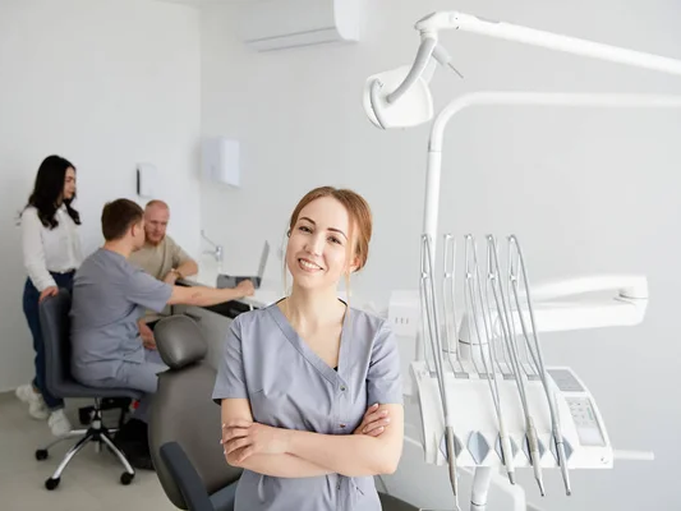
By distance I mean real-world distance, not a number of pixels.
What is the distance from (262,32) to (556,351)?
2331 millimetres

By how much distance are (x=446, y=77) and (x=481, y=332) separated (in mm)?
1763

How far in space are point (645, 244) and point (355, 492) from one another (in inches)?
62.1

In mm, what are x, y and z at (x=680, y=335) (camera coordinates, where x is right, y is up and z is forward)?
(1183, -278, 2247)

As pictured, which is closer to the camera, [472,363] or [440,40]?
[472,363]

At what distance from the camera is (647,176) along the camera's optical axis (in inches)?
90.6

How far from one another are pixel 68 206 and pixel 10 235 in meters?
0.54

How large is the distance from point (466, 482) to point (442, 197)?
136 cm

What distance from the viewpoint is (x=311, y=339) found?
1293mm

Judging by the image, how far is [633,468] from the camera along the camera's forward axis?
7.96 ft

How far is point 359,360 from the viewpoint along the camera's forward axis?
1284 mm

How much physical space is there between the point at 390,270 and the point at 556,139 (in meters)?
1.06

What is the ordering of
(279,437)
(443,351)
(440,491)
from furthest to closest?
(440,491)
(443,351)
(279,437)

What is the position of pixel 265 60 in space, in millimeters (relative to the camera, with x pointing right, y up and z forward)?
(-453, 1170, 3810)

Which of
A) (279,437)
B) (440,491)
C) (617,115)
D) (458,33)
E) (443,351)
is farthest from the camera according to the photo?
(458,33)

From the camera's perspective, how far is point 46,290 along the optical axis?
9.84 feet

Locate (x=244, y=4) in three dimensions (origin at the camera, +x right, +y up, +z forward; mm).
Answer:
(-588, 1539, 3887)

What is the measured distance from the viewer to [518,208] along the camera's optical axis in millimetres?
2666

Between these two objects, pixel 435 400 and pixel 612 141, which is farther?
pixel 612 141

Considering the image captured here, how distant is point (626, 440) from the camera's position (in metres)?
2.43

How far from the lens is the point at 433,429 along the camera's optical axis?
4.03 ft

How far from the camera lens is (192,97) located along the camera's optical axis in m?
4.31

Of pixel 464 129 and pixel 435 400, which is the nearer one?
pixel 435 400
